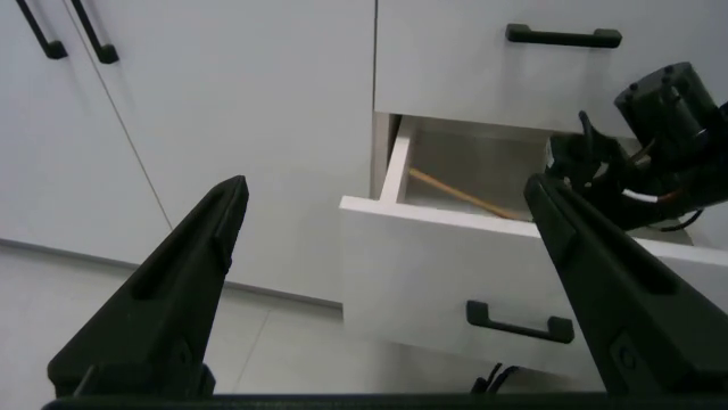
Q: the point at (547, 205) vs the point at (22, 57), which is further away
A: The point at (22, 57)
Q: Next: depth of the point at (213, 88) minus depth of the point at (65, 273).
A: About -40.7 cm
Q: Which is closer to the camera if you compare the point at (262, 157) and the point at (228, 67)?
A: The point at (228, 67)
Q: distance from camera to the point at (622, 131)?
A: About 41.6 cm
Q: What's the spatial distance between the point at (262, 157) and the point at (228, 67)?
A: About 12.9 cm
